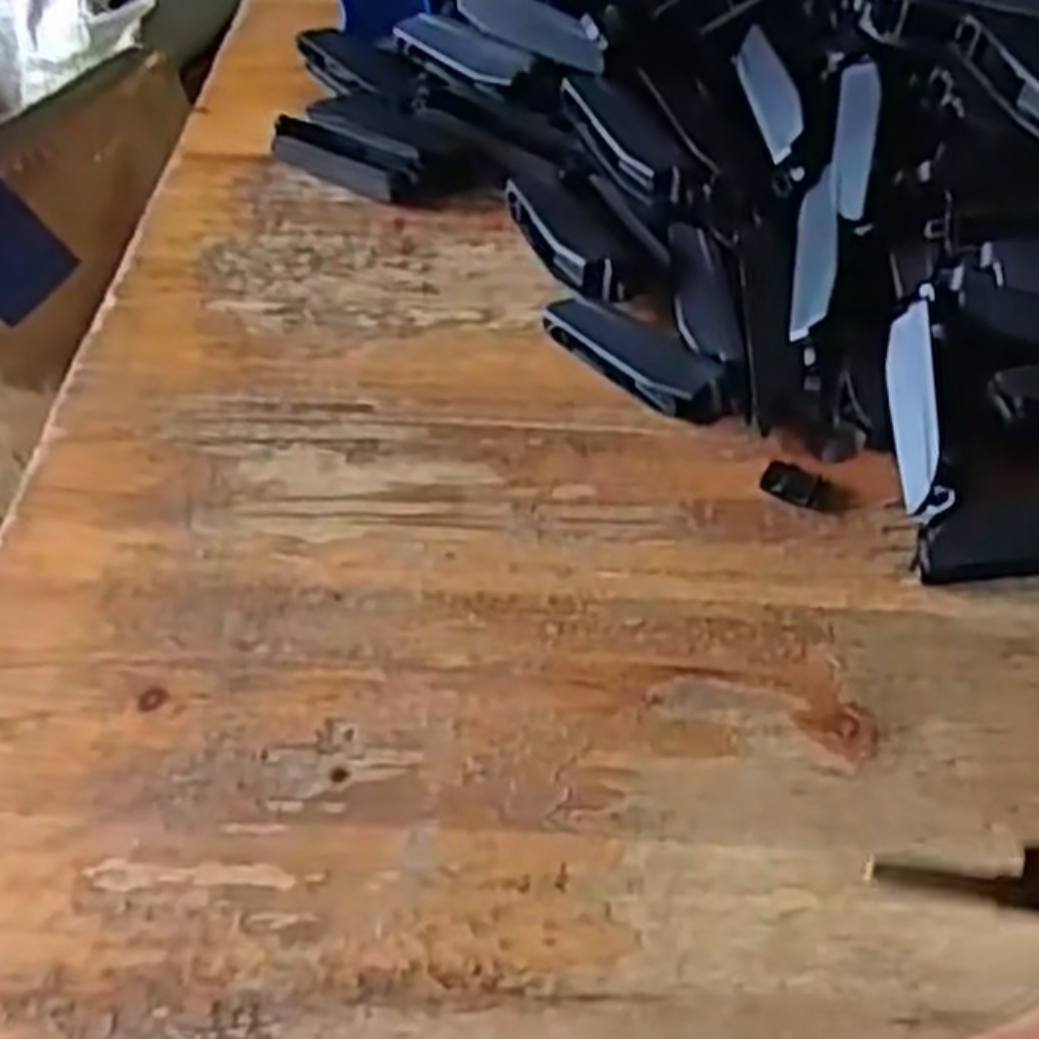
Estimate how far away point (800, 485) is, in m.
0.364
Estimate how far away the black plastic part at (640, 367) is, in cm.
39.0
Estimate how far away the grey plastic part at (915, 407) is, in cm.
35.9
